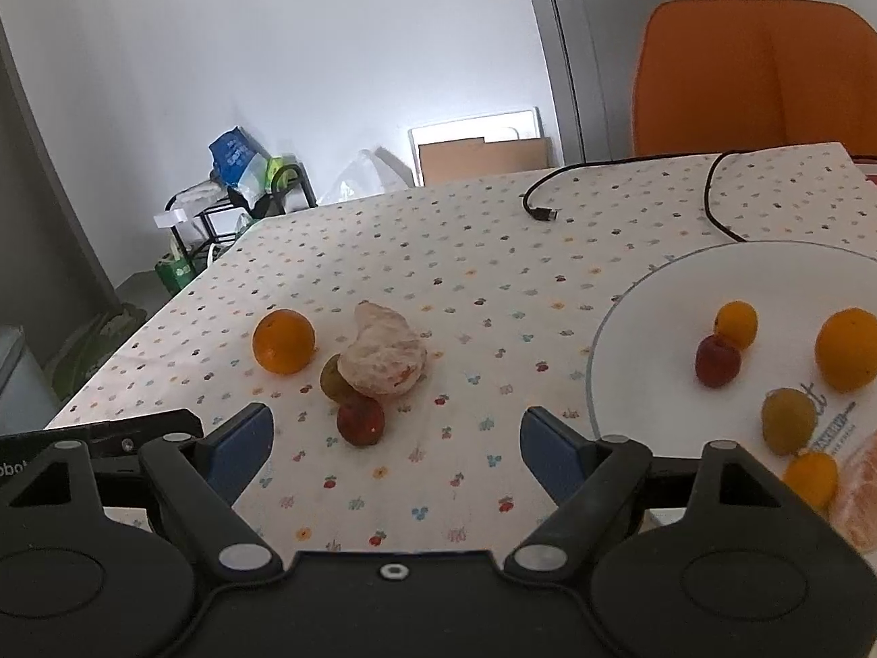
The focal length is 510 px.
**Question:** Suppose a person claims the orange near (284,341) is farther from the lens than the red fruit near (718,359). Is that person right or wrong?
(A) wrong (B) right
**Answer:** B

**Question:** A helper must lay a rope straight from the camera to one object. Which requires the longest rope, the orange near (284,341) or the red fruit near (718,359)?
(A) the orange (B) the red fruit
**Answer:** A

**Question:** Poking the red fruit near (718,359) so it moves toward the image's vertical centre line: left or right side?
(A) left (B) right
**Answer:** B

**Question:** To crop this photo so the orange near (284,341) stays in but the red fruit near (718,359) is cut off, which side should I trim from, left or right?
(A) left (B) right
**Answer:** B

